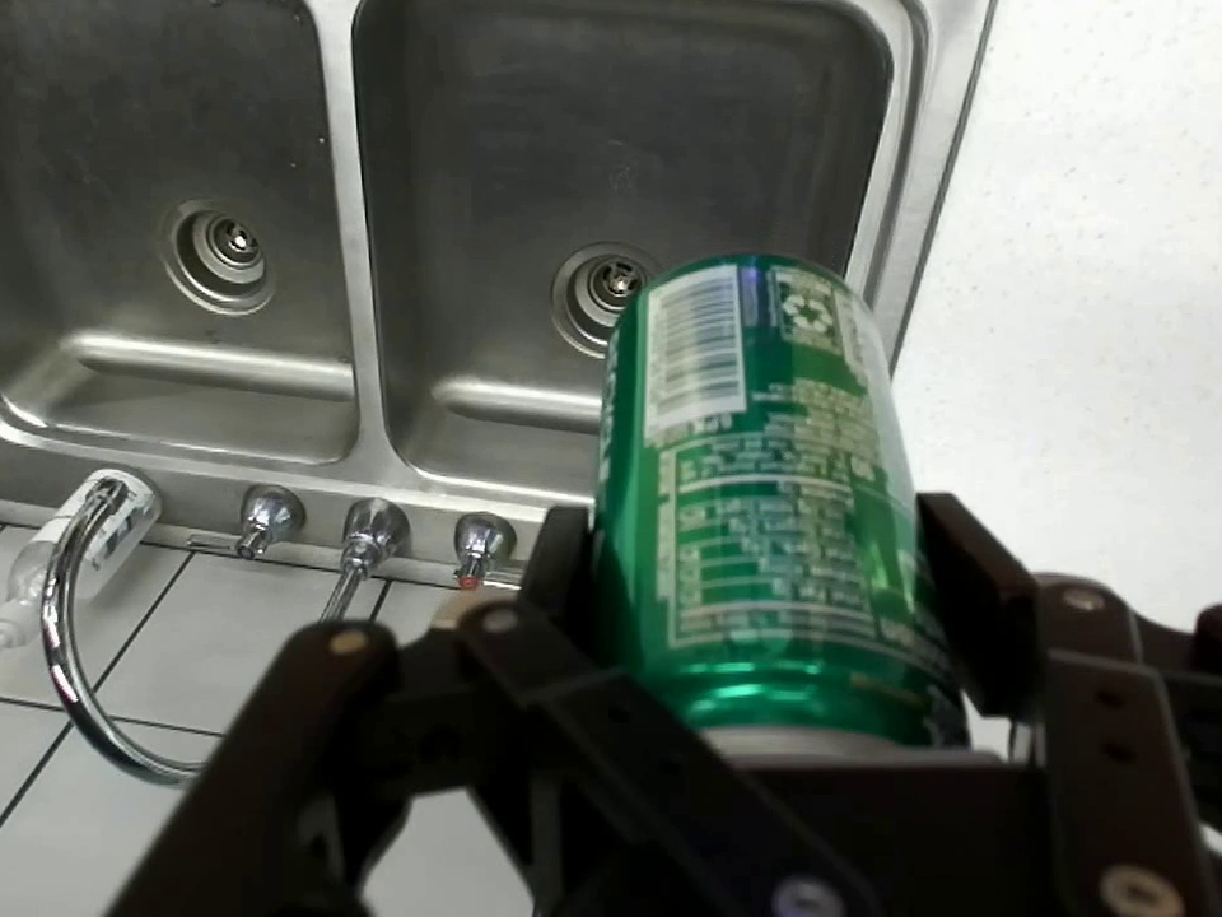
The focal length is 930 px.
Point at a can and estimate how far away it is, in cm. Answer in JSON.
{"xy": [758, 498], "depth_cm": 13.6}
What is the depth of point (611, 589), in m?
0.140
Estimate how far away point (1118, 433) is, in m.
0.693
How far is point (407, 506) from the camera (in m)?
0.843
